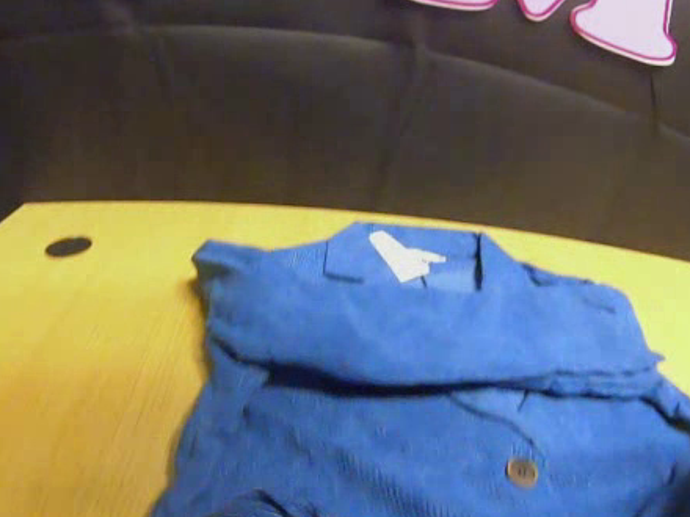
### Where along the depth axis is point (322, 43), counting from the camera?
529 mm

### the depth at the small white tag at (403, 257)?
535 mm

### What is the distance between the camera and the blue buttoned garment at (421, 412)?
295 mm

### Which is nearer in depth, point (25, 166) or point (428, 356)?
Point (428, 356)

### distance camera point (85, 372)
313 mm

